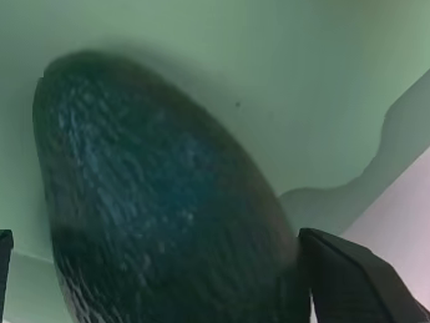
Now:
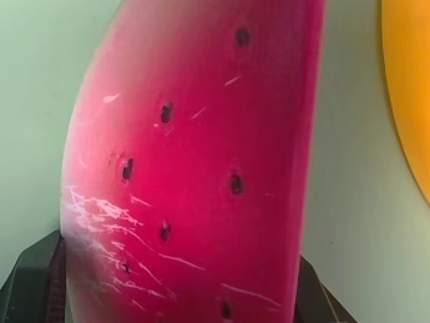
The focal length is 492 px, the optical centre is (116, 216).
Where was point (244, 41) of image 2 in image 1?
out of view
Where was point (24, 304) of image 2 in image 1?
on the gripper
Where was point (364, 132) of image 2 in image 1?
out of view
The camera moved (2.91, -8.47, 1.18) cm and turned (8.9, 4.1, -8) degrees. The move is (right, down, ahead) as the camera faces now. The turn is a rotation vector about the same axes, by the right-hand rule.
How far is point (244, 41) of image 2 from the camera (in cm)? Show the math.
In image 1: out of view, so can't triangulate
Estimated depth ≈ 7.6 cm
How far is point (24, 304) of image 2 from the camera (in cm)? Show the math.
In image 1: it moves with the camera, so can't triangulate
Estimated depth ≈ 9.5 cm
